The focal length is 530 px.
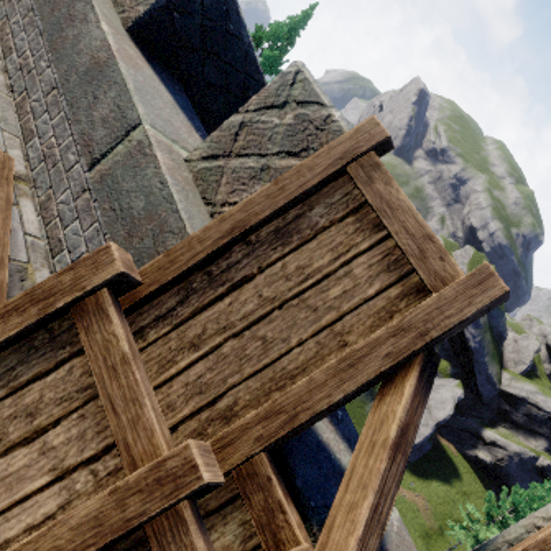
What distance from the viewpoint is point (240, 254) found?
261 centimetres

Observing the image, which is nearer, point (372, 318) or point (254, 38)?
point (372, 318)

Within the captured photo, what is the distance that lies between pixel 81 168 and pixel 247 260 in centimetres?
189

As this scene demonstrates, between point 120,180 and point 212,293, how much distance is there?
1.40 meters

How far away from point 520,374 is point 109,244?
202ft

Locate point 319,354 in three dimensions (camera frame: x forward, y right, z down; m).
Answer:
(2.28, 0.21, 0.34)

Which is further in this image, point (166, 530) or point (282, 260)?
point (282, 260)

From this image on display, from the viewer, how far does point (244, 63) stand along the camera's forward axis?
5.34 meters

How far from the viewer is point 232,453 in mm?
2233

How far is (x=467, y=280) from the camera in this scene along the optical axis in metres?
2.07

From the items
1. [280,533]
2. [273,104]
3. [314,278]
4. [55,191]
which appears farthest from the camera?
[55,191]

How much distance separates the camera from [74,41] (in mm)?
4494

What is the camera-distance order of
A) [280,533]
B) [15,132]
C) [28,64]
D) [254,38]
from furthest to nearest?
[254,38], [28,64], [15,132], [280,533]

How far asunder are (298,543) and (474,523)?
4077 cm

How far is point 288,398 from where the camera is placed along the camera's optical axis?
2214mm

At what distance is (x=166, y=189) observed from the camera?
10.9 ft

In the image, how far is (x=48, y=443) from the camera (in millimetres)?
2160

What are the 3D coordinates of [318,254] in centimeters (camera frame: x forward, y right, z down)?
(244, 22, -10)

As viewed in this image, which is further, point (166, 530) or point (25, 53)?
point (25, 53)

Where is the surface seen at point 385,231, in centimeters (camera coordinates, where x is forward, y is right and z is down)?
(235, 52, -20)

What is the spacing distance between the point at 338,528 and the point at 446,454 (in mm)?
55779

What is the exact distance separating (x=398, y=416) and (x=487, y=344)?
187ft

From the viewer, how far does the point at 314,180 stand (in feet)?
8.28
